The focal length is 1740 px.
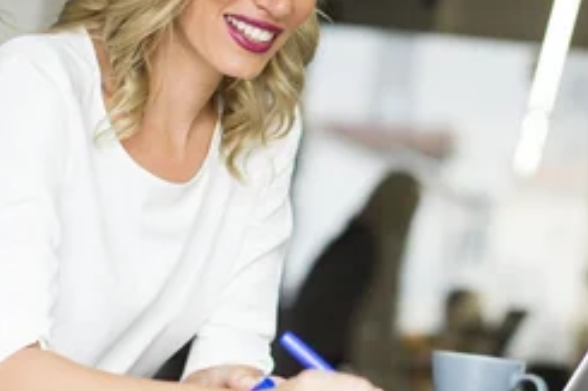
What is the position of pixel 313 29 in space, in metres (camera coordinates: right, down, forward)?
(0.02, -0.21, 2.19)

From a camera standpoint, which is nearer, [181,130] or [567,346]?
[181,130]

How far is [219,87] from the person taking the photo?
2.03m

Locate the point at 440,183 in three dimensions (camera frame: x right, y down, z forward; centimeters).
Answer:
(40, -3, 472)

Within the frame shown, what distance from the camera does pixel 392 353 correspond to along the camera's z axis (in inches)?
184

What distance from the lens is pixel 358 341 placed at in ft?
15.4

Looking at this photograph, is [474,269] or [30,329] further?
[474,269]

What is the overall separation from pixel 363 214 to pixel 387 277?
182mm

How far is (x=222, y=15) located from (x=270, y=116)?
187mm

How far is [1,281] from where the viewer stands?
1523 mm

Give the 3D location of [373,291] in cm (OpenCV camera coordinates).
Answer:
(21, 26, 471)

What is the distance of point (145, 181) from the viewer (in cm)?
183

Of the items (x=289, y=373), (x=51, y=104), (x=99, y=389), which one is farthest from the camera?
(x=289, y=373)

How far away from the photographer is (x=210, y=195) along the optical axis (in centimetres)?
194

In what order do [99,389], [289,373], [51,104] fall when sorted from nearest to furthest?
[99,389] → [51,104] → [289,373]

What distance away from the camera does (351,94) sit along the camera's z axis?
4.75 metres

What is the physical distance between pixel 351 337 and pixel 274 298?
2712mm

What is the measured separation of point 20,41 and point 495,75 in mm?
3103

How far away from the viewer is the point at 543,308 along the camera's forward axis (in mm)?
4671

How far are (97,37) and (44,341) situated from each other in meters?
0.49

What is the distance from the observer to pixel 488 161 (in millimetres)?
4709

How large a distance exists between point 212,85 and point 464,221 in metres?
2.81
